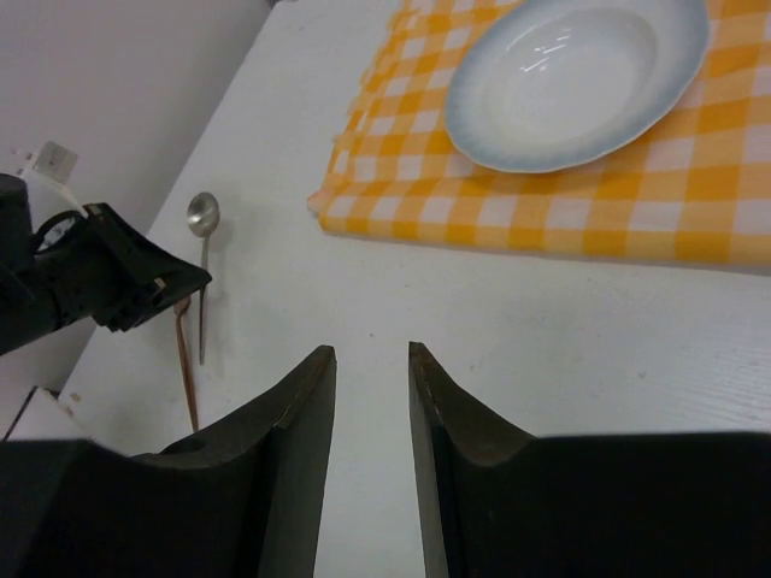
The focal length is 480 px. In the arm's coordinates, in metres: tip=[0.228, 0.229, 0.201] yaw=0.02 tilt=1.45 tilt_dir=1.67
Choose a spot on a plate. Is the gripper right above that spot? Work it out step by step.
Plate: at (566, 81)
Where the gripper would land: (542, 459)
Error right in the picture ≈ 0.074 m
Error up in the picture ≈ 0.265 m
Picture right, in the arm's axes = (cos(yaw), sin(yaw)) = (cos(0.02), sin(0.02)) = (1.000, 0.020)
Picture up, in the arm's axes = (-sin(yaw), cos(yaw)) = (-0.020, 1.000)
Move = error right × picture right + error up × picture up = 0.074 × (1.000, 0.020) + 0.265 × (-0.020, 1.000) = (0.069, 0.266) m
New position = tip + move = (0.228, 0.229) + (0.069, 0.266) = (0.297, 0.495) m
Length of the move = √(0.069² + 0.266²) = 0.275 m
Lined up (within 0.02 m)? 0.275 ≥ 0.02, so no
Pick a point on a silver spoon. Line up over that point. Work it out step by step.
Silver spoon: at (205, 207)
Where the gripper would land: (542, 459)
Error right in the picture ≈ -0.312 m
Error up in the picture ≈ 0.299 m
Picture right, in the arm's axes = (cos(yaw), sin(yaw)) = (cos(0.02), sin(0.02)) = (1.000, 0.020)
Picture up, in the arm's axes = (-sin(yaw), cos(yaw)) = (-0.020, 1.000)
Move = error right × picture right + error up × picture up = -0.312 × (1.000, 0.020) + 0.299 × (-0.020, 1.000) = (-0.318, 0.293) m
New position = tip + move = (0.228, 0.229) + (-0.318, 0.293) = (-0.090, 0.522) m
Length of the move = √((-0.318)² + 0.293²) = 0.432 m
Lined up to begin with (within 0.02 m)? 0.432 ≥ 0.02, so no
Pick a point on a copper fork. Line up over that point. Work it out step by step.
Copper fork: at (183, 348)
Where the gripper would land: (542, 459)
Error right in the picture ≈ -0.361 m
Error up in the picture ≈ 0.155 m
Picture right, in the arm's axes = (cos(yaw), sin(yaw)) = (cos(0.02), sin(0.02)) = (1.000, 0.020)
Picture up, in the arm's axes = (-sin(yaw), cos(yaw)) = (-0.020, 1.000)
Move = error right × picture right + error up × picture up = -0.361 × (1.000, 0.020) + 0.155 × (-0.020, 1.000) = (-0.364, 0.148) m
New position = tip + move = (0.228, 0.229) + (-0.364, 0.148) = (-0.136, 0.377) m
Length of the move = √((-0.364)² + 0.148²) = 0.393 m
Lined up to begin with (within 0.02 m)? 0.393 ≥ 0.02, so no
